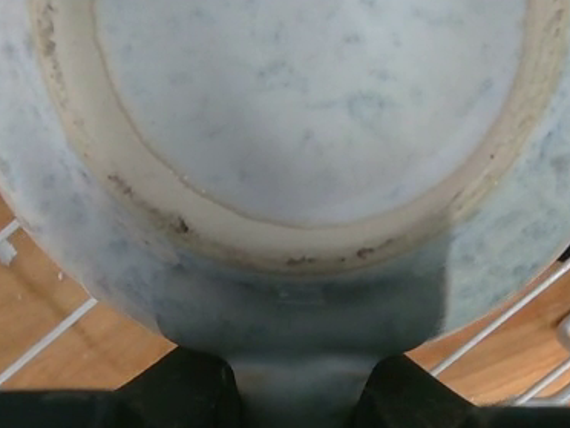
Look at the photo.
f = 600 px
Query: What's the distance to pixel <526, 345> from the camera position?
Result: about 22.2 centimeters
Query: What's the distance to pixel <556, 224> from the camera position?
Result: about 7.2 centimeters
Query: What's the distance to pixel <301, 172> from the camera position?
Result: about 6.4 centimeters
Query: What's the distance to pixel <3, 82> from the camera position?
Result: about 6.5 centimeters
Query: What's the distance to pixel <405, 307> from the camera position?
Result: about 7.2 centimeters
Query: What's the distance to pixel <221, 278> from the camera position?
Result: about 6.8 centimeters
